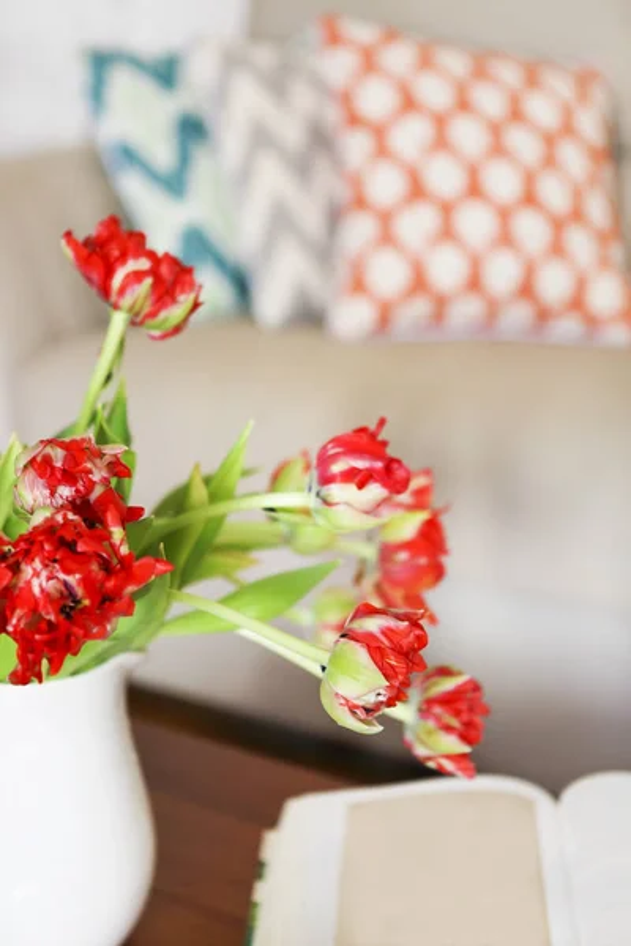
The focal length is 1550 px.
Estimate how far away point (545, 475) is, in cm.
155.8
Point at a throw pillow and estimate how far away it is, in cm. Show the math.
Pixel: (276, 172)
Edges: (254, 43), (302, 317)
Size in the image = sqrt((302 - 254)^2 + (317 - 43)^2) = 278 px
Real size: about 36.1 cm
Depth = focal length * real size / size in the image = 1550 * 36.1 / 278 = 201.3 cm
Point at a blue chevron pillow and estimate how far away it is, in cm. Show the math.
Pixel: (168, 167)
Edges: (114, 51), (234, 312)
Size in the image = sqrt((234 - 114)^2 + (312 - 51)^2) = 287 px
Real size: about 37.8 cm
Depth = focal length * real size / size in the image = 1550 * 37.8 / 287 = 204.1 cm
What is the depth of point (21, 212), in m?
1.944
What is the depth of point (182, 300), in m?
1.062
